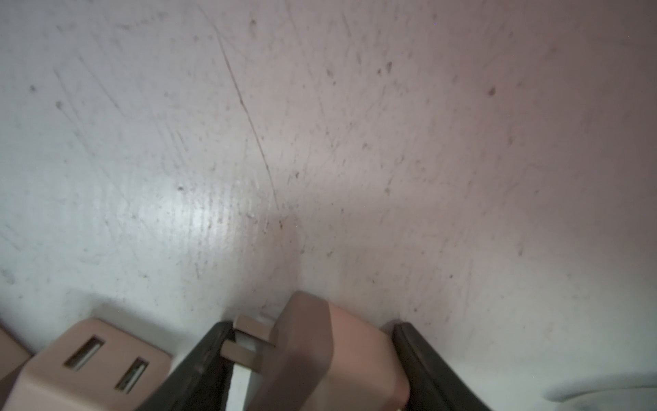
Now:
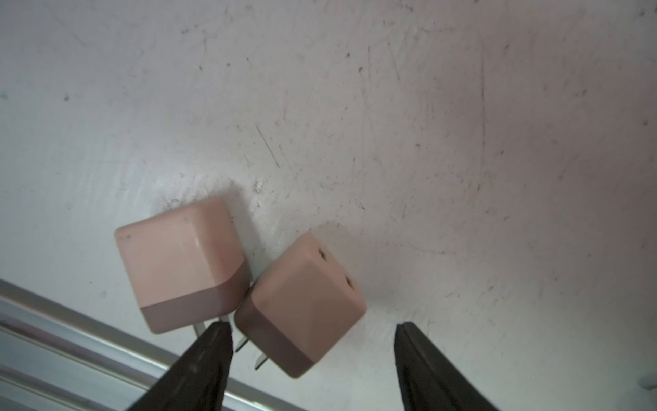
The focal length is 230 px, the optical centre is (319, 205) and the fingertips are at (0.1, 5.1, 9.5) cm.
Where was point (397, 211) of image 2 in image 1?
[188, 271]
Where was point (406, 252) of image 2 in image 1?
[218, 313]
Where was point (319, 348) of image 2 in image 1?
out of view
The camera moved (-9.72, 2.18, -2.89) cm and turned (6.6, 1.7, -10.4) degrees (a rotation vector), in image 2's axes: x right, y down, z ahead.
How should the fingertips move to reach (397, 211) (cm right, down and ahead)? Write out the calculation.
Match in image 1: (188, 271)
Lens distortion: small
With the camera's turn undone = (188, 271) rotated by (-6.6, -1.7, 10.4) degrees = (161, 275)
Disparity in x = 161 - 397 = -236 px
Pixels from centre = 161 - 319 = -158 px
Depth = (focal length * move right - pixels from centre * move ahead) / disparity = (230 * (-9.72) - (-158) * (-2.89)) / (-236) = (-2235.6 - 456.62) / (-236) = -2692.22 / (-236) = 11.4 cm
Right of the camera = (x - centre x) * depth / focal length = (397 - 319) * 11.4 / 230 = 3.9 cm
Down from the camera = (y - centre y) * depth / focal length = (211 - 205) * 11.4 / 230 = 0.3 cm
From the fingertips = (right, down, depth) - fingertips = (3.9, 0.3, 11.4) - (0.1, 5.1, 9.5) = (3.8, -4.8, 1.9) cm
Between the fingers? no
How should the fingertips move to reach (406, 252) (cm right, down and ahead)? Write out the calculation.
Match in image 1: (218, 313)
Lens distortion: small
With the camera's turn undone = (218, 313) rotated by (-6.6, -1.7, 10.4) degrees = (182, 326)
Disparity in x = 182 - 406 = -224 px
Pixels from centre = 182 - 319 = -137 px
Depth = (focal length * move right - pixels from centre * move ahead) / disparity = (230 * (-9.72) - (-137) * (-2.89)) / (-224) = (-2235.6 - 395.93) / (-224) = -2631.53 / (-224) = 11.7 cm
Right of the camera = (x - centre x) * depth / focal length = (406 - 319) * 11.7 / 230 = 4.4 cm
Down from the camera = (y - centre y) * depth / focal length = (252 - 205) * 11.7 / 230 = 2.4 cm
From the fingertips = (right, down, depth) - fingertips = (4.4, 2.4, 11.7) - (0.1, 5.1, 9.5) = (4.3, -2.7, 2.2) cm
Between the fingers? no
